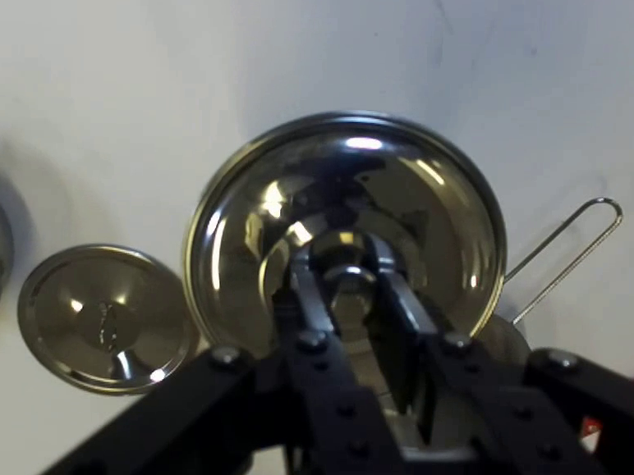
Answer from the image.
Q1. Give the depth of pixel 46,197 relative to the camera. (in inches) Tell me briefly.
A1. Measured from the camera, pixel 46,197 is 11.0 in away.

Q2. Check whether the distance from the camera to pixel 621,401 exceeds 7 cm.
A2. yes

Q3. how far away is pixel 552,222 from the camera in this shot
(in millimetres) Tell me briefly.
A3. From the lens, pixel 552,222 is about 285 mm away.

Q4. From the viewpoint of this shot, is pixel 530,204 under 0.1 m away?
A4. no

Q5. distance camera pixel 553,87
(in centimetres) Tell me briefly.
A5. From the lens, pixel 553,87 is about 25.9 cm away.

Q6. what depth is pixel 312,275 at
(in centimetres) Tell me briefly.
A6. Pixel 312,275 appears at a camera distance of 16.8 cm.

